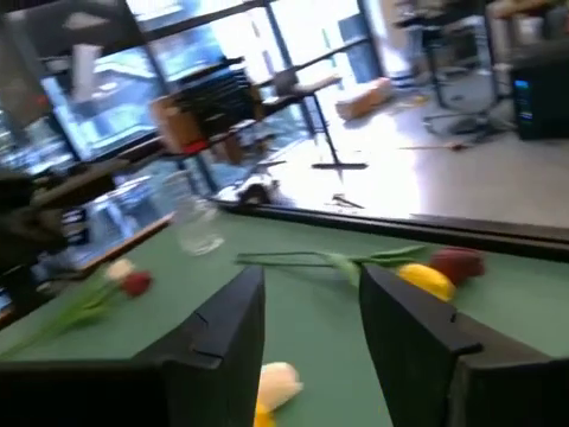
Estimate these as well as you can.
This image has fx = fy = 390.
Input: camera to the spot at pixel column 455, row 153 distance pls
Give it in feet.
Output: 9.4 feet
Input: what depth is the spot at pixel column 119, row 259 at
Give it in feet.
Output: 2.3 feet
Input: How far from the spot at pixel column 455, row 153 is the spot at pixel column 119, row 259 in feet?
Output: 8.9 feet
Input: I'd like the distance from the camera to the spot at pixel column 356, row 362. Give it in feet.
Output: 1.0 feet
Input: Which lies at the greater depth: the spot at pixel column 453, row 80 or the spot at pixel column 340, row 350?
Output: The spot at pixel column 453, row 80
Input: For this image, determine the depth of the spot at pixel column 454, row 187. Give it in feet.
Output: 7.8 feet
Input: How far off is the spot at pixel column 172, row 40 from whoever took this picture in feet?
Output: 11.9 feet
